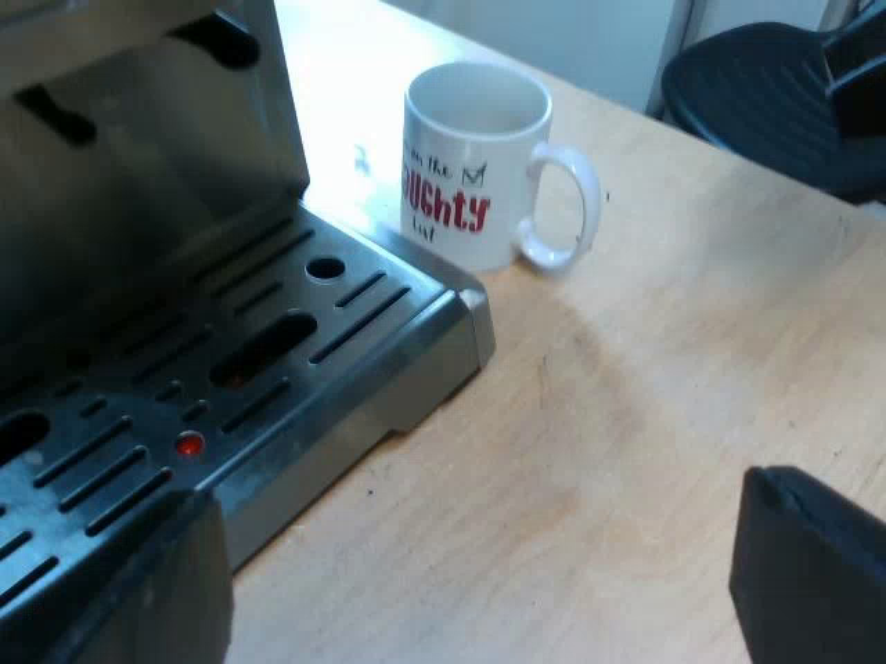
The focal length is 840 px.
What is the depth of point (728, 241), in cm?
53.5
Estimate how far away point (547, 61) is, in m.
1.431
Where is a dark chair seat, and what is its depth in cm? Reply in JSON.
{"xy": [775, 98], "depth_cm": 103.2}
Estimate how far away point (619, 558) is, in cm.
37.0
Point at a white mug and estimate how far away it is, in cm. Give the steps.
Pixel: (478, 159)
Opposite edges: (500, 64), (500, 266)
Apparent size = 266 - 64 = 202 px
Physical size ≈ 11.4 cm
Distance = focal length × physical size / apparent size = 840 × 11.4 / 202 = 47.4 cm
